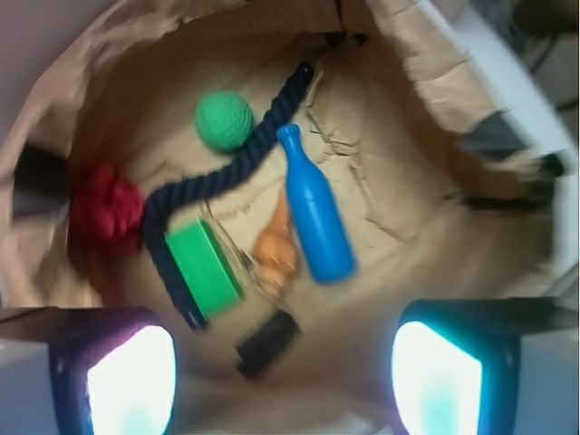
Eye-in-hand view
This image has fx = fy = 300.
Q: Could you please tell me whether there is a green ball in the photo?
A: Yes, there is a green ball in the photo.
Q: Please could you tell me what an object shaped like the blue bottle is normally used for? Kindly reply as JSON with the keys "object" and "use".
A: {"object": "blue bottle", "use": "holding liquids"}
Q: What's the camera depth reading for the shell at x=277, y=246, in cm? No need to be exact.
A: 20 centimetres.
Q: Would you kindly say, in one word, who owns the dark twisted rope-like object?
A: Unknown
